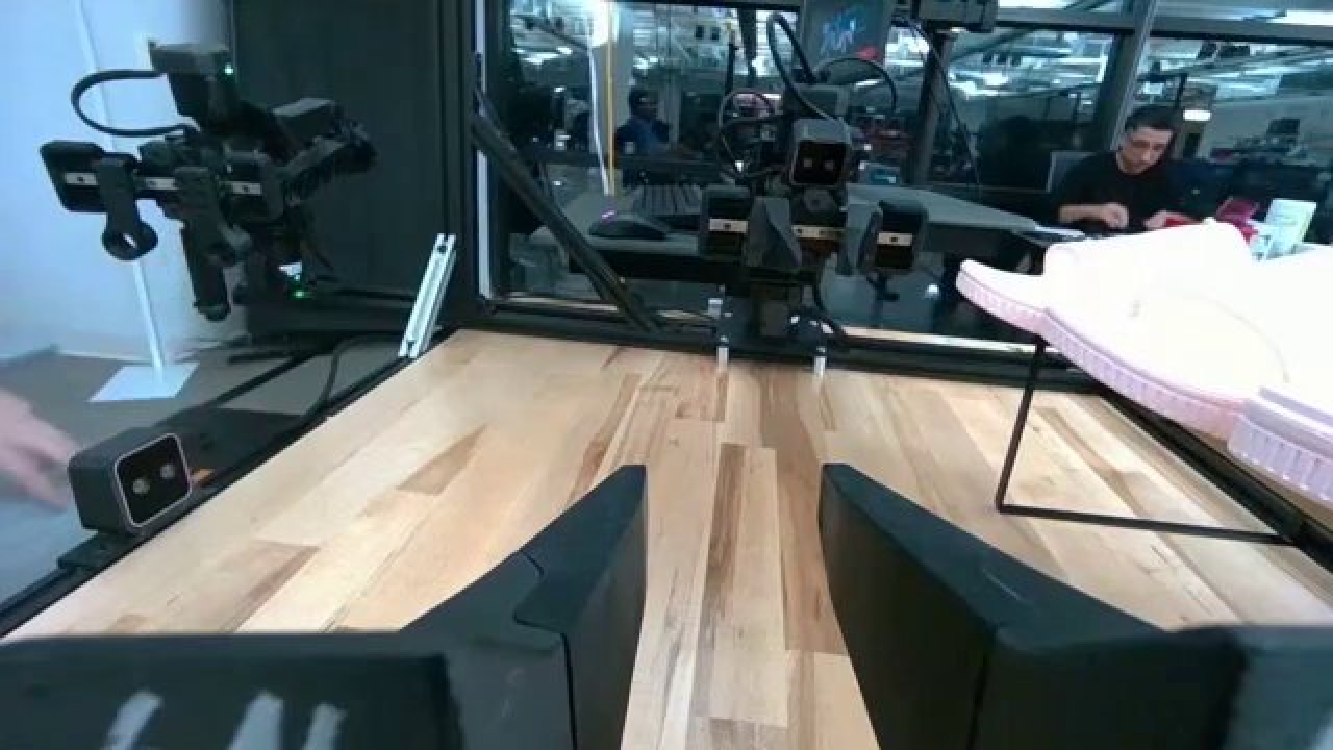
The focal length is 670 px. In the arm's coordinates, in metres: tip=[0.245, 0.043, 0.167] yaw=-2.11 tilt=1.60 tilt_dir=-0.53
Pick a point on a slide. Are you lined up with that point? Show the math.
Slide: pixel (1167, 313)
Going straight down, the gripper lands: below the image
Offset right in the image ~ 0.194 m
Offset up in the image ~ 0.178 m
Image right, in the arm's axes = (cos(yaw), sin(yaw)) = (cos(-2.11), sin(-2.11)) = (-0.513, -0.858)
Image up, in the arm's axes = (-sin(yaw), cos(yaw)) = (0.858, -0.513)
Move = offset right * image right + offset up * image up = 0.194 * (-0.513, -0.858) + 0.178 * (0.858, -0.513) = (0.053, -0.258) m
New position = tip + move = (0.245, 0.043) + (0.053, -0.258) = (0.298, -0.215) m
Length of the move = sqrt(0.053**2 + (-0.258)**2) = 0.263 m
Lined up (within 0.02 m)? 0.263 >= 0.02, so no
